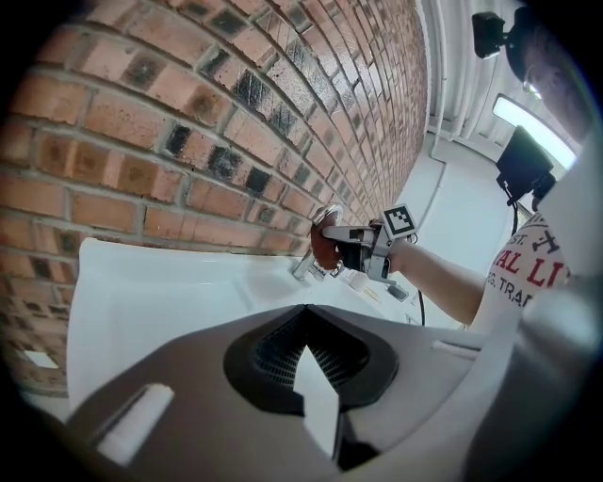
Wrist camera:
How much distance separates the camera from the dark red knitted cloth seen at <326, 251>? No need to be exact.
It's about 300 millimeters away.

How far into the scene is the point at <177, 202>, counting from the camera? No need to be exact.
The point at <177, 202> sits about 174 millimeters away.

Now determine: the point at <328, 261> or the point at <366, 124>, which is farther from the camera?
the point at <366, 124>

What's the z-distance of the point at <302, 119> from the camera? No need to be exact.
It's 236 millimeters away.

